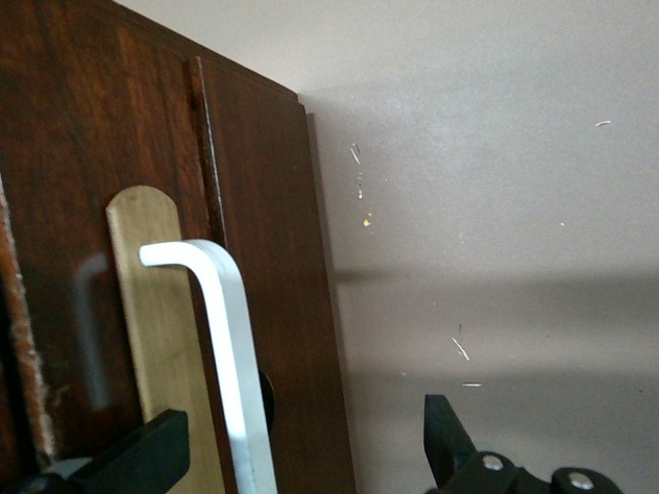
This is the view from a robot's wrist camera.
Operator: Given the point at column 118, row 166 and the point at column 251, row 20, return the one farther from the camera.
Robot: The point at column 251, row 20
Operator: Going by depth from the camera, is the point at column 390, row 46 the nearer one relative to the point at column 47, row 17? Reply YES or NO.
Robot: NO
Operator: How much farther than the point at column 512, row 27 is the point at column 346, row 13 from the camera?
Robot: Roughly 36 millimeters
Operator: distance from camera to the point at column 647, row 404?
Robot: Roughly 215 millimeters
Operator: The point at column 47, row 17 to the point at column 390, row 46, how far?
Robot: Roughly 187 millimeters
